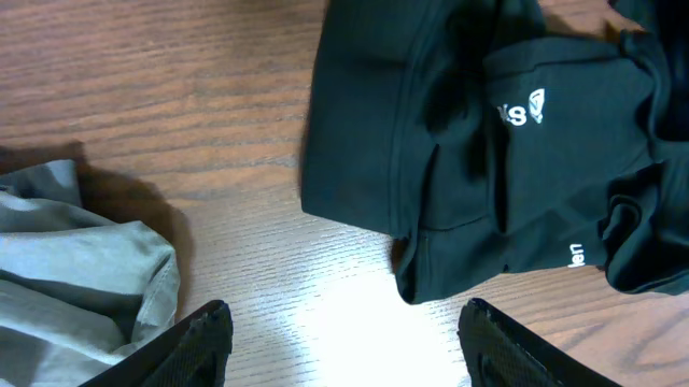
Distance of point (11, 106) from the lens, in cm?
21.8

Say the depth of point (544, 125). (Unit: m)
0.186

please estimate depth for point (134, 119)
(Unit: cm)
22.8

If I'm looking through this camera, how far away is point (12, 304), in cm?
17.1

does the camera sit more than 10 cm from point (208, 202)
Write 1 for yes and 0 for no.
1

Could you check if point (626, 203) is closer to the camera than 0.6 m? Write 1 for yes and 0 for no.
1

